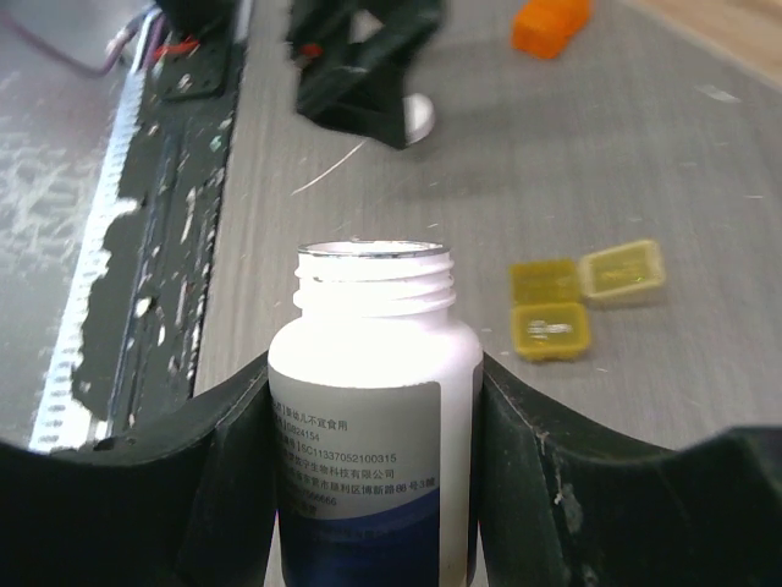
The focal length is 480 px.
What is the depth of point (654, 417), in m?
0.260
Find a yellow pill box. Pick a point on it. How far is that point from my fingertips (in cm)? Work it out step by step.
Where the fingertips would meet: pixel (377, 356), depth ~ 14.9 cm
Yellow pill box: pixel (626, 272), depth ~ 26.6 cm
Forward = object depth - fingertip depth = 26.6 - 14.9 = 11.7 cm
Right of the fingertips ~ 13.7 cm
Down from the fingertips ~ -3.3 cm
Straight-line distance = sqrt(forward**2 + right**2 + down**2) = sqrt(11.7**2 + 13.7**2 + (-3.3)**2) = 18.3 cm
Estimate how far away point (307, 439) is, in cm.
9.6
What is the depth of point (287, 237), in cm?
36.3
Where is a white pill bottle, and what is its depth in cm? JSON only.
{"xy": [375, 372], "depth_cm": 9.1}
